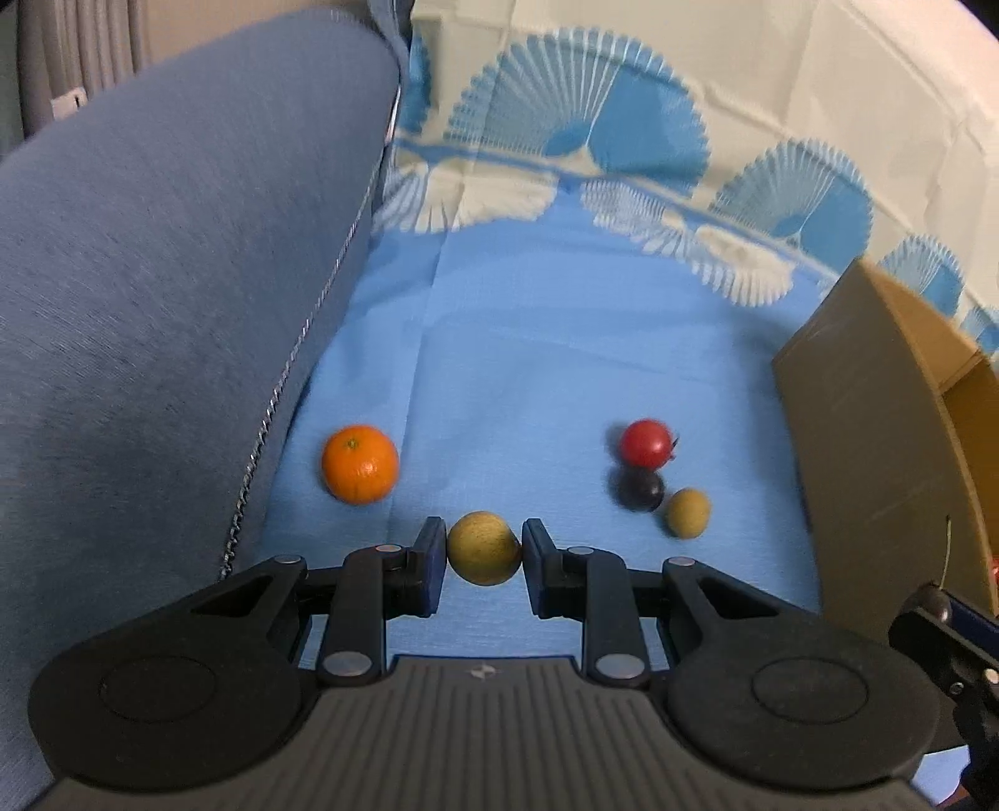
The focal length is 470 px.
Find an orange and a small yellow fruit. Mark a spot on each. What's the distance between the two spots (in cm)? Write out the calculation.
Orange: pixel (359, 454), depth ~ 21.5 cm
Small yellow fruit: pixel (484, 550), depth ~ 13.7 cm
Gap in the image plane ~ 6.4 cm
Depth gap = 21.5 - 13.7 = 7.8 cm
Straight-line distance = sqrt(gap in the image plane**2 + depth gap**2) = sqrt(6.4**2 + 7.8**2) = 10.1 cm
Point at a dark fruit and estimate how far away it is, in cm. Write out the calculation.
Position in the image: (640, 485)
Opposite edges: (639, 510), (642, 467)
Apparent span = sqrt((642 - 639)**2 + (510 - 467)**2) = 43 px
Physical span ~ 2.5 cm
Depth = focal length * physical span / apparent span = 470 * 2.5 / 43 = 27.3 cm
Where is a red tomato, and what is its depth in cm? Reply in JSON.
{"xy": [647, 440], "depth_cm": 26.1}
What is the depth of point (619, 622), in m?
0.072
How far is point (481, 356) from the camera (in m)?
0.300
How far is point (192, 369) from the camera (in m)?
0.133
